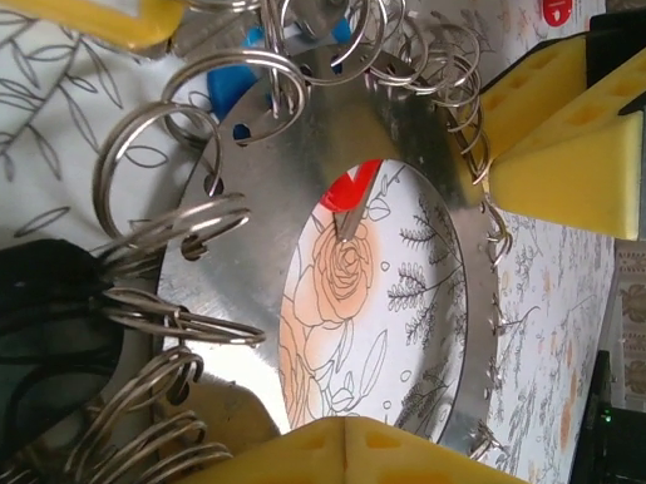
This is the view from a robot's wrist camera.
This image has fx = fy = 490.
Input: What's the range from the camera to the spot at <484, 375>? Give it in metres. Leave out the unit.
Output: 0.185
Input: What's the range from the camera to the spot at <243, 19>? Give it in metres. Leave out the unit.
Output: 0.090
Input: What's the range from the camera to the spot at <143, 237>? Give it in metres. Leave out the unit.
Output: 0.074
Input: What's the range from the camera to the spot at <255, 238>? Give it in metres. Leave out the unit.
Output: 0.092
